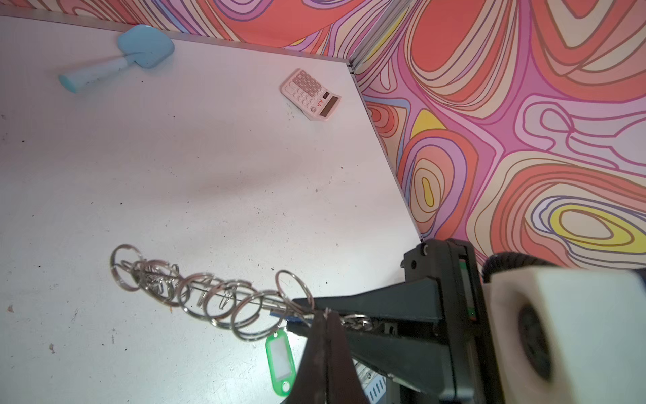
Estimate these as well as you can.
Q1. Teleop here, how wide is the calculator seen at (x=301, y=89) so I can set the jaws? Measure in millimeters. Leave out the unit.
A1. 148

